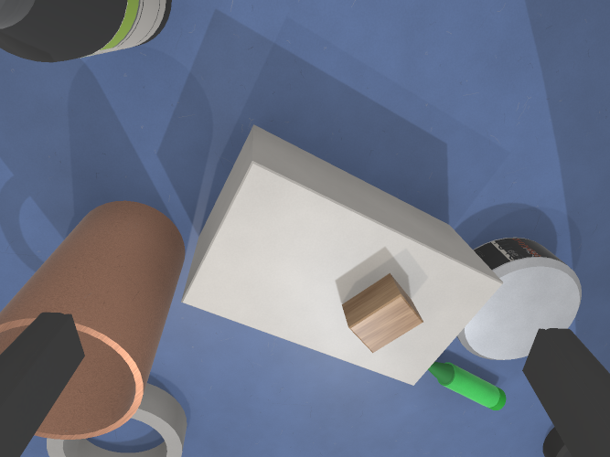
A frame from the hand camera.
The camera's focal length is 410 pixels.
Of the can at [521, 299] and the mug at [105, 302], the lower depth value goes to the mug.
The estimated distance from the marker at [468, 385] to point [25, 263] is 33.0 cm.
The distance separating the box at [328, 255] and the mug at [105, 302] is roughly 10.0 cm.
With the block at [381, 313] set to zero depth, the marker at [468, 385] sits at 13.3 cm.
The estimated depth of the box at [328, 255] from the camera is 19.8 cm.
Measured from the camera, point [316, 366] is 32.4 cm away.
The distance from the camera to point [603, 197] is 28.1 cm.
